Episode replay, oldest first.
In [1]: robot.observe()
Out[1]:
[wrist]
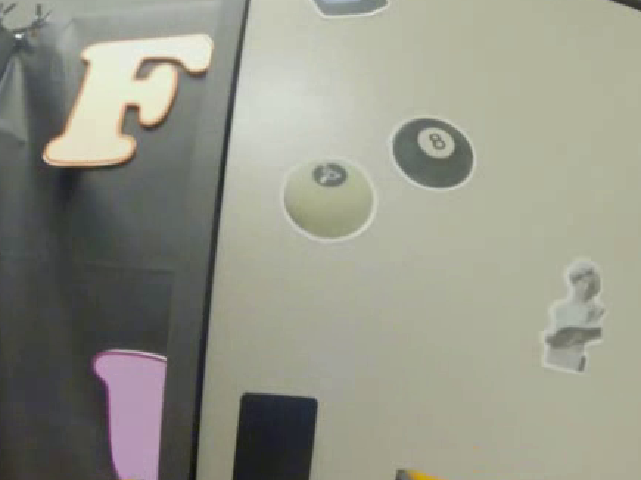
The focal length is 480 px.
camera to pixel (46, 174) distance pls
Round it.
roughly 69 cm
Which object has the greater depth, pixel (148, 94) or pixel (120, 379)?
pixel (148, 94)
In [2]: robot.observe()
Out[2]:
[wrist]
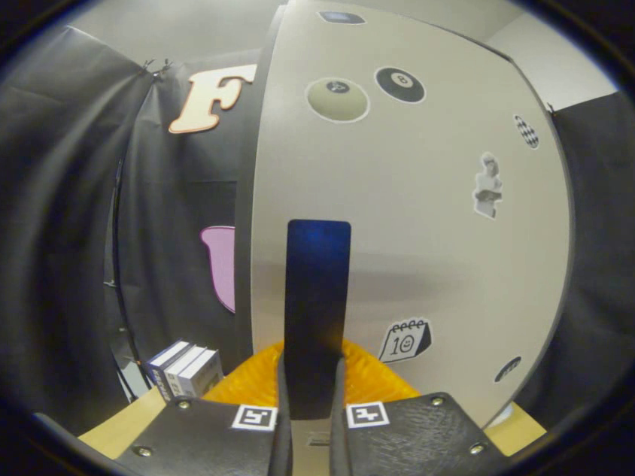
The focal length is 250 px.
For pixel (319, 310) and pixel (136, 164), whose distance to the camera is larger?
pixel (136, 164)
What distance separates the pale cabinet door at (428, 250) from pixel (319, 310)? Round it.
roughly 9 cm
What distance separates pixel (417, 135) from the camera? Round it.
roughly 15 cm
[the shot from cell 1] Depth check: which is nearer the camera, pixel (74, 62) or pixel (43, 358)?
pixel (43, 358)
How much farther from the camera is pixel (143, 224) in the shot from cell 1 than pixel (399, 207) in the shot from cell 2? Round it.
52 cm
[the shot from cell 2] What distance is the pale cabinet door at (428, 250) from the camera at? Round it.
roughly 15 cm
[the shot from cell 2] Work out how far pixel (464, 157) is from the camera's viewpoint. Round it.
roughly 16 cm
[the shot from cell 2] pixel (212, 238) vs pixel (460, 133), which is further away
pixel (212, 238)
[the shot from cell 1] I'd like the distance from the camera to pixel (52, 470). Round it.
roughly 51 cm
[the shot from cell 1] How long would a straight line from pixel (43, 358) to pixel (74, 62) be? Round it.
roughly 65 cm
